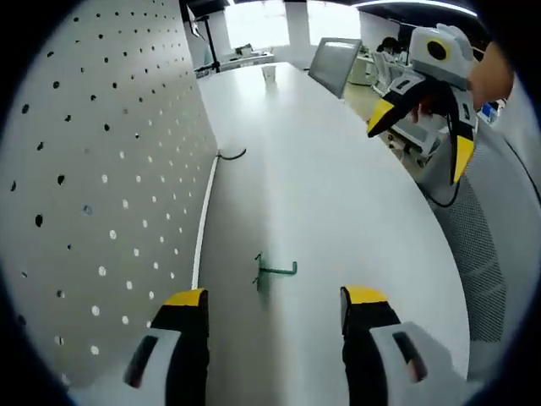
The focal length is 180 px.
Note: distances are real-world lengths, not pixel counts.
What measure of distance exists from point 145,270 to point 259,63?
351.2 centimetres

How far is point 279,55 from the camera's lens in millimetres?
3701

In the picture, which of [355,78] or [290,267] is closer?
[290,267]

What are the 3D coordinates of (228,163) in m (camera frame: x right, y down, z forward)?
(-0.081, -0.079, 0.316)

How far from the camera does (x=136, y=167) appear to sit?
110 mm

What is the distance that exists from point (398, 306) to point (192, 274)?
0.783 ft

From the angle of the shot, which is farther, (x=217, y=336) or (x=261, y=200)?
(x=261, y=200)

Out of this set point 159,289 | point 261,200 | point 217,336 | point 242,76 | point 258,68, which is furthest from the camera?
point 258,68

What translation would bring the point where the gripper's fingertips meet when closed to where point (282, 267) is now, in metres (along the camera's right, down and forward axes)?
(0.013, 0.017, 0.065)

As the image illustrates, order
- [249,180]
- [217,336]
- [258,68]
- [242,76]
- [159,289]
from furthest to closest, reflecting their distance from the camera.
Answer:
[258,68], [242,76], [249,180], [217,336], [159,289]

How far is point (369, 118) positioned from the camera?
1983mm

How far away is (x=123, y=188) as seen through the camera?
95 millimetres

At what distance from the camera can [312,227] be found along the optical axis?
21.7cm

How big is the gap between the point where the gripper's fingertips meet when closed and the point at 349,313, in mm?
66

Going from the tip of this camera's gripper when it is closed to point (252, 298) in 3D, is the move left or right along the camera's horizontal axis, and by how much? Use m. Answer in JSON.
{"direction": "left", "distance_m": 0.019}

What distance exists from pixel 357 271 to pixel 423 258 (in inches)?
4.06

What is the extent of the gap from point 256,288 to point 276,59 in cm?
555.7

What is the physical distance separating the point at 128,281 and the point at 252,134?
1.198ft

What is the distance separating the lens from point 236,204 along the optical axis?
254mm

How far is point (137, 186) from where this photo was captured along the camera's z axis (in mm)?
110

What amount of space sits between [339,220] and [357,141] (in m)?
0.207

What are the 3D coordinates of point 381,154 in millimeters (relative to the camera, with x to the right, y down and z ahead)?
(215, -103, 296)

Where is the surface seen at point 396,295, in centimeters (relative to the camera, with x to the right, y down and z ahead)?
(14.0, 10.0, 14.7)

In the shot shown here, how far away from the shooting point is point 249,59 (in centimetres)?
232.8

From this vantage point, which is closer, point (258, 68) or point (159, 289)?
point (159, 289)

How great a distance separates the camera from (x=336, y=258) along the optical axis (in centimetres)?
18.9

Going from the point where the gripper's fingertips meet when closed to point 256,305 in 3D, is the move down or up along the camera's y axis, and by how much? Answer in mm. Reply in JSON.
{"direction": "down", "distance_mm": 52}
